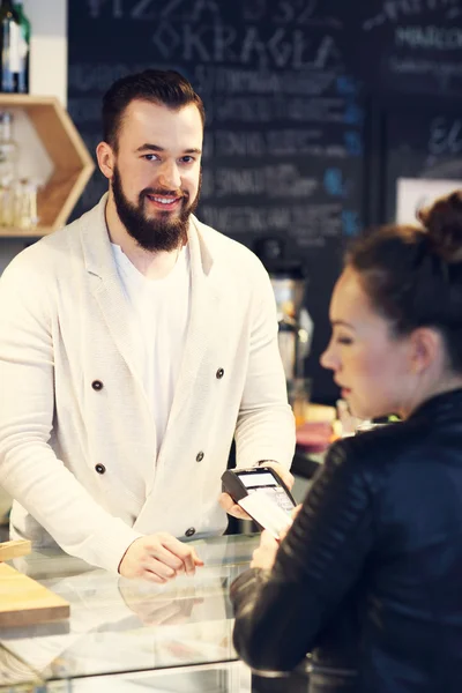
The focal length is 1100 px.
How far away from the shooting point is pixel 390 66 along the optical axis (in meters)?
5.09

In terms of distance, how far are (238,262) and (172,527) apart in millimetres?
599

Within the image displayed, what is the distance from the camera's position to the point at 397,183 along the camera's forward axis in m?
5.14

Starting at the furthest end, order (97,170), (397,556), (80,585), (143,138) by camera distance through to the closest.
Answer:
1. (97,170)
2. (143,138)
3. (80,585)
4. (397,556)

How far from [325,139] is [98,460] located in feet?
10.2

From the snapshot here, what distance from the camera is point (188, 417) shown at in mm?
2275

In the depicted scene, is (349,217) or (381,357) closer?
(381,357)

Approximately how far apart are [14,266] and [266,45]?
9.58ft

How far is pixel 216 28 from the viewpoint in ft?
15.8

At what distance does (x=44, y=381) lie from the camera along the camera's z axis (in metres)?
2.20

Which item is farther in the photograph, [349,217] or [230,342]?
[349,217]

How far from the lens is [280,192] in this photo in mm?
4980

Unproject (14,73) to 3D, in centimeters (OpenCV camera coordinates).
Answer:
(-71, -89, 362)

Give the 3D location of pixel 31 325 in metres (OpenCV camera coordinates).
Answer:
(-0.40, -0.04, 2.20)

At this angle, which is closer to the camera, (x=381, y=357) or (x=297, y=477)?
(x=381, y=357)

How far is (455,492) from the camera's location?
1.16 metres

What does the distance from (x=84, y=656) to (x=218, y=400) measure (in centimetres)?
87

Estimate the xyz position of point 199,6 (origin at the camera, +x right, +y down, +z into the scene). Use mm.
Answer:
(-138, -1473, 4777)

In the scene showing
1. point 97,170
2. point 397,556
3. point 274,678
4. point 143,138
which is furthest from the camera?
point 97,170

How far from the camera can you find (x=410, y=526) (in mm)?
1152

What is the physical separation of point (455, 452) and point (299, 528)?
0.61ft

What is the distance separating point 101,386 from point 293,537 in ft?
3.59

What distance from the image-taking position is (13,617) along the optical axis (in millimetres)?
1627
